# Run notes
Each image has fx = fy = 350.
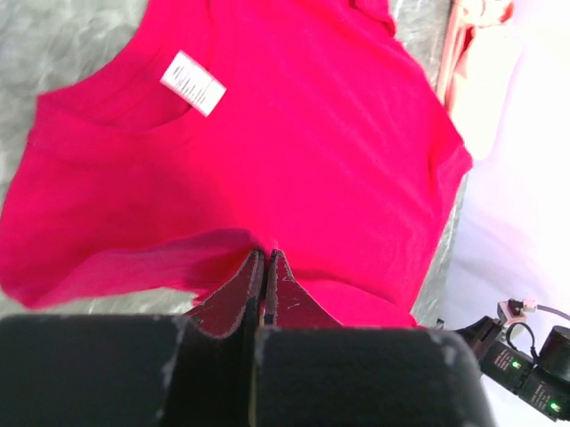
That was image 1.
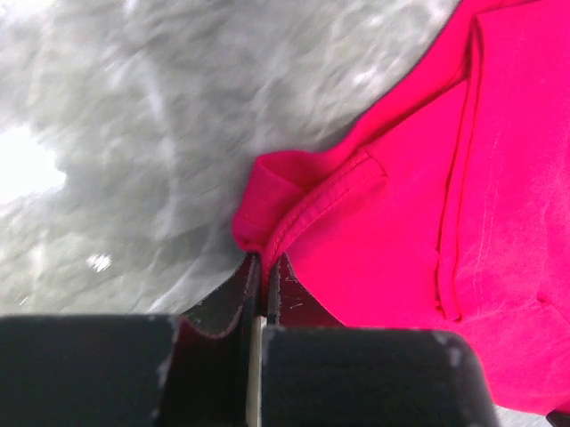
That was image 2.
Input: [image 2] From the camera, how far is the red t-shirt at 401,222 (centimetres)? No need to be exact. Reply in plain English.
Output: About 17cm.
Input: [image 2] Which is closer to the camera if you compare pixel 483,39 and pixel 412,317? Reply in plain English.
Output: The nearer one is pixel 483,39.
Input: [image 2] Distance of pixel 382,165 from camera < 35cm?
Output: yes
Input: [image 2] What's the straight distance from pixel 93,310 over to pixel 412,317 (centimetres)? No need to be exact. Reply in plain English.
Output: The distance is about 17cm.
